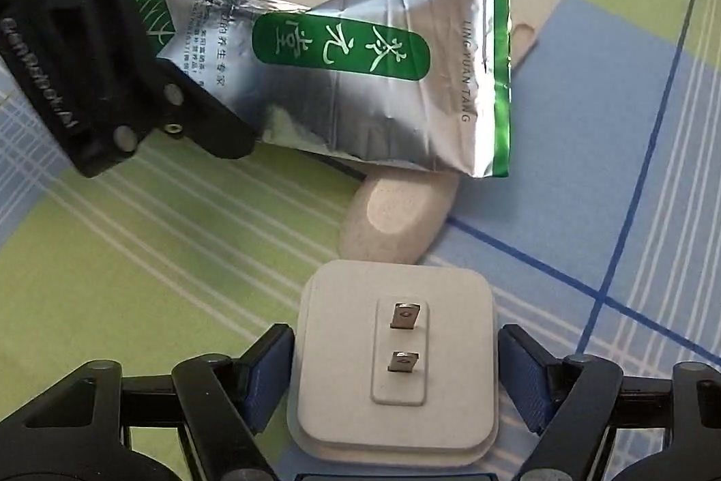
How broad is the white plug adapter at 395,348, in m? 0.052 m
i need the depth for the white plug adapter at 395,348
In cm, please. 12.5 cm
